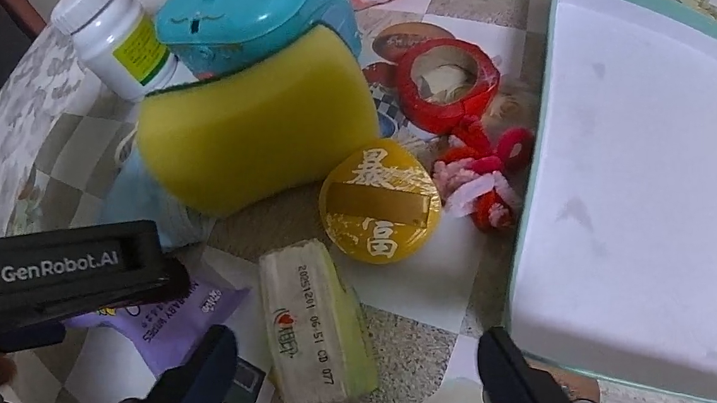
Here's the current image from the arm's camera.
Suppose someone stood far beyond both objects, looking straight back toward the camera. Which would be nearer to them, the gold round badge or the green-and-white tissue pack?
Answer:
the gold round badge
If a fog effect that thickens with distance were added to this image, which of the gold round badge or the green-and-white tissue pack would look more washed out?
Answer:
the gold round badge
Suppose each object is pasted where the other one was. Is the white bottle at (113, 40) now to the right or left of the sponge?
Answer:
right
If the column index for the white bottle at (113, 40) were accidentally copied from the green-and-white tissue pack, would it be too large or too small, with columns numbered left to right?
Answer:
too large
